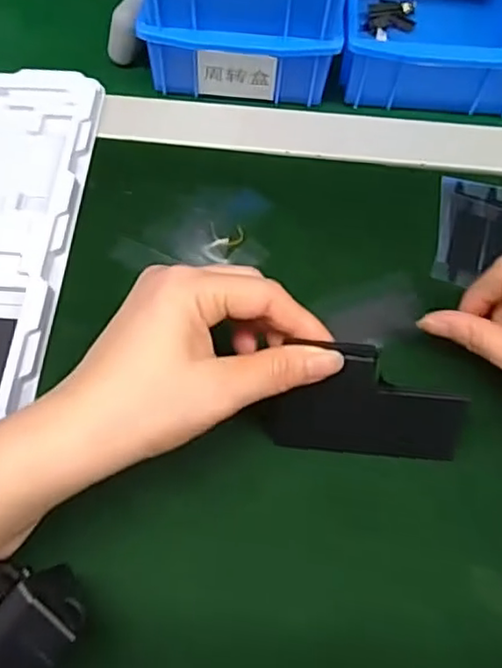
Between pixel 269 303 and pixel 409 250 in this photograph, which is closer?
pixel 269 303

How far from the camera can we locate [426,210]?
0.388 m

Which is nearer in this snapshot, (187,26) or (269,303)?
(269,303)

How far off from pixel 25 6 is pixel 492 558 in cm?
56.3

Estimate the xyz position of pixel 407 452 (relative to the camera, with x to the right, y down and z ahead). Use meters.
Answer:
(0.077, 0.054, 0.328)

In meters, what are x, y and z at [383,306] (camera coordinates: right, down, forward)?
(0.076, -0.019, 0.360)

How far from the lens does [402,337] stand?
0.351 m

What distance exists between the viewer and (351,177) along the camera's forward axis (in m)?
0.398

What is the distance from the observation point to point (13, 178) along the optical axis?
37.7 centimetres

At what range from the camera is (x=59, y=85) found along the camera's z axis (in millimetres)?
399

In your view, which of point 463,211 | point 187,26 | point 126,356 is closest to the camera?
point 126,356

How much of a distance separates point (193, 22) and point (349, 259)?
6.92 inches

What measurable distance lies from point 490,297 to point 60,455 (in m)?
0.213

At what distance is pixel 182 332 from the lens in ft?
0.848

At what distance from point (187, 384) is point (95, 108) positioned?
0.235m

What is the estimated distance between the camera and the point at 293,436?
1.074ft

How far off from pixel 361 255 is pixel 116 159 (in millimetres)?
170

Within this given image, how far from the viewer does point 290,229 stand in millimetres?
376

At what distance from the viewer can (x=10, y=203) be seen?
0.370m

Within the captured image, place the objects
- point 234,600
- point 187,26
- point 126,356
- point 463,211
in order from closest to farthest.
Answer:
point 126,356 → point 234,600 → point 187,26 → point 463,211

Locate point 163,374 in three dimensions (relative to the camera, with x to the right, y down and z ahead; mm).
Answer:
(-35, 14, 255)

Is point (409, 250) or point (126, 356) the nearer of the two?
point (126, 356)

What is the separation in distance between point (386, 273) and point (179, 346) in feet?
0.530
